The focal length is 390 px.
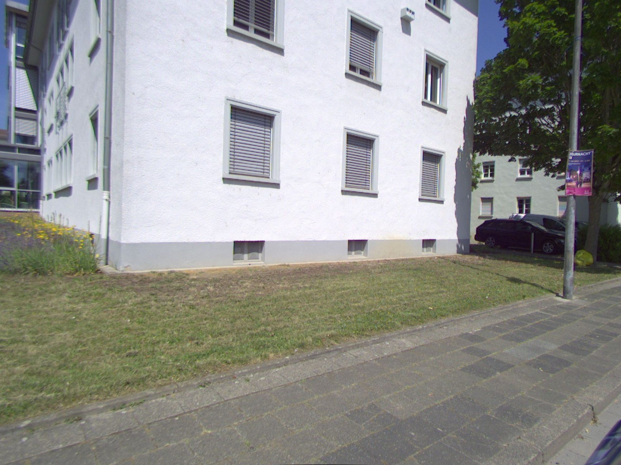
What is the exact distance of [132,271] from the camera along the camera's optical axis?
280 inches

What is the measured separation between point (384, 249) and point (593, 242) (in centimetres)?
782

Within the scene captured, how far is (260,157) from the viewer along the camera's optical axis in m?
8.80

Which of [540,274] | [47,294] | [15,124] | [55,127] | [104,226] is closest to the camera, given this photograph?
[47,294]

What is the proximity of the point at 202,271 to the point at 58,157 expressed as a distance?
11.9 meters

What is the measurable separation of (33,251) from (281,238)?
15.3 feet

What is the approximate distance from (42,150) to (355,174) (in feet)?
61.7

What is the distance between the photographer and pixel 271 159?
9005mm

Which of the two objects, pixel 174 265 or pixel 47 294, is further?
pixel 174 265

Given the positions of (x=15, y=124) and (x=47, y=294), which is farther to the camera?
(x=15, y=124)

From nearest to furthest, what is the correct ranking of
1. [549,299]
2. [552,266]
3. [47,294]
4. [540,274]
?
1. [47,294]
2. [549,299]
3. [540,274]
4. [552,266]

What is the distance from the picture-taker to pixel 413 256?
11.7 meters

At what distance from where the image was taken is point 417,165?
12147mm

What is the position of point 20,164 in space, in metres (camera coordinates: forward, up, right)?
(23.12, 3.84, -16.92)

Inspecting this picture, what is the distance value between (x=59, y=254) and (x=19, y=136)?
911 inches

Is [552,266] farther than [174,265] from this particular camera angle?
Yes

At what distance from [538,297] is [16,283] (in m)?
8.65

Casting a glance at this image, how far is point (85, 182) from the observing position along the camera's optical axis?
33.7ft

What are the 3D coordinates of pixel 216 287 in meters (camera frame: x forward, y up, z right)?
(6.29, -0.85, -1.51)

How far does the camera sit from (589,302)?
23.0 ft

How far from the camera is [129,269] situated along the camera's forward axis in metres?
7.11

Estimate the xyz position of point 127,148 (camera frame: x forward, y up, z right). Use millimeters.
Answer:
(7029, 1464, -3273)

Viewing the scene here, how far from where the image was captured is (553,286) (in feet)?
26.4
